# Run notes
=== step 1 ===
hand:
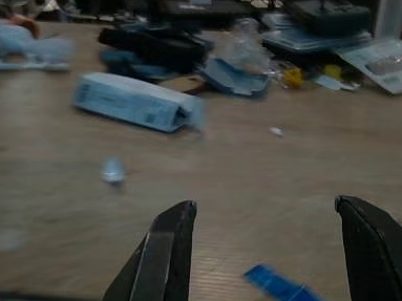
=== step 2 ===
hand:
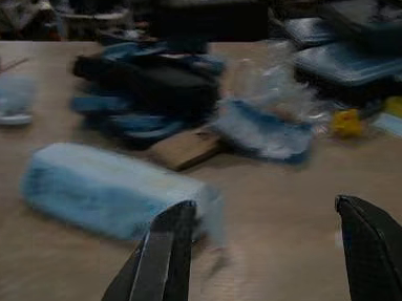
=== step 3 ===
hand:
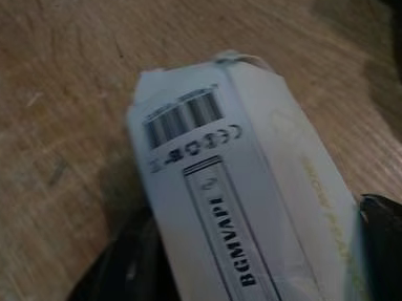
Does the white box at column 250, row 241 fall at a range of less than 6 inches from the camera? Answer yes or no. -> yes
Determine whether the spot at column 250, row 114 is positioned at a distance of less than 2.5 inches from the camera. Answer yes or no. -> no
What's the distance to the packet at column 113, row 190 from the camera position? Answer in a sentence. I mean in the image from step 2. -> The distance from the camera to the packet at column 113, row 190 is 10.7 inches.
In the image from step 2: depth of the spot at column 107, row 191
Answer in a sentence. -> Measured from the camera, the spot at column 107, row 191 is 10.8 inches away.
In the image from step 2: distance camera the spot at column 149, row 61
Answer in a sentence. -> The camera depth at the spot at column 149, row 61 is 18.9 inches.
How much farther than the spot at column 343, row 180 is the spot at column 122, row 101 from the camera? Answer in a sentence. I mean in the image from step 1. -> The additional distance from the camera to the spot at column 122, row 101, beyond the spot at column 343, row 180, is 3.9 inches.
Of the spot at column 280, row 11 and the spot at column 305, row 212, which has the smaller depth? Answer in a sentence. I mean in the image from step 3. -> Of the spot at column 305, row 212 and the spot at column 280, row 11, the one nearer the lens is the spot at column 305, row 212.
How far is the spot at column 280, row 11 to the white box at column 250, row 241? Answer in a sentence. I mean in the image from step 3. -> A straight line from the spot at column 280, row 11 to the white box at column 250, row 241 would be 3.7 inches long.
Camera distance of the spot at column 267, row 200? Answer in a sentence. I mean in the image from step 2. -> The z-distance from the camera to the spot at column 267, row 200 is 11.9 inches.
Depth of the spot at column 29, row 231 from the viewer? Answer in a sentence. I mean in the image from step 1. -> The spot at column 29, row 231 appears at a camera distance of 11.9 inches.
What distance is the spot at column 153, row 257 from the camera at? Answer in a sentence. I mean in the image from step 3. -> Measured from the camera, the spot at column 153, row 257 is 3.6 inches away.
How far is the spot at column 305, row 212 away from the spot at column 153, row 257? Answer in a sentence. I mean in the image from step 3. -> The direct distance between the spot at column 305, row 212 and the spot at column 153, row 257 works out to 1.4 inches.
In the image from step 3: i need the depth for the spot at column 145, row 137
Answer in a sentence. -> The spot at column 145, row 137 sits 4.0 inches from the camera.
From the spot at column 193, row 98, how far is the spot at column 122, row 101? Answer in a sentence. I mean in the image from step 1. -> The actual distance between the spot at column 193, row 98 and the spot at column 122, row 101 is close to 3.2 inches.
